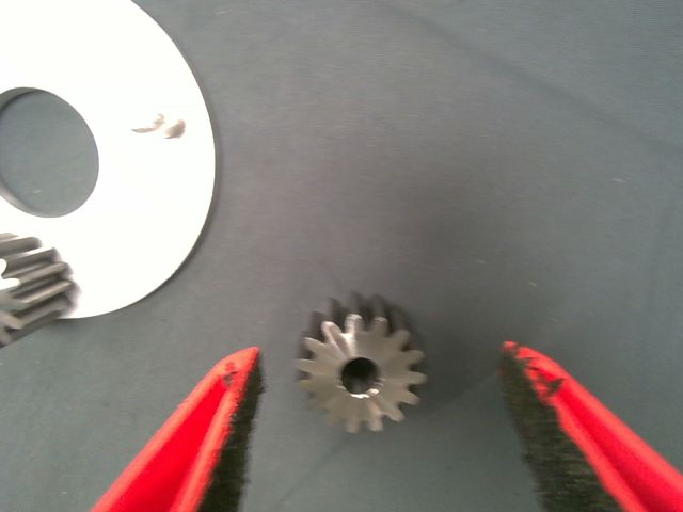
Query: Estimate how far from the lens the larger gear near <362, 374> is. (in mm)
Result: 164 millimetres.
Query: I need to know if the surface at <178, 228> is closer than 300 millimetres to the camera.
Result: Yes.
Query: what depth is the surface at <544, 80> at
(in mm)
Result: 166 millimetres.
Query: From where this photo was taken, how far away is the surface at <336, 221> (mm)?
Result: 175 millimetres.
Query: How far into the scene is the surface at <57, 18>, counting from the camera (mm)?
Result: 152 millimetres.
Query: how far away is the surface at <523, 166> from the camera in this shot
(in mm)
Result: 173 millimetres.
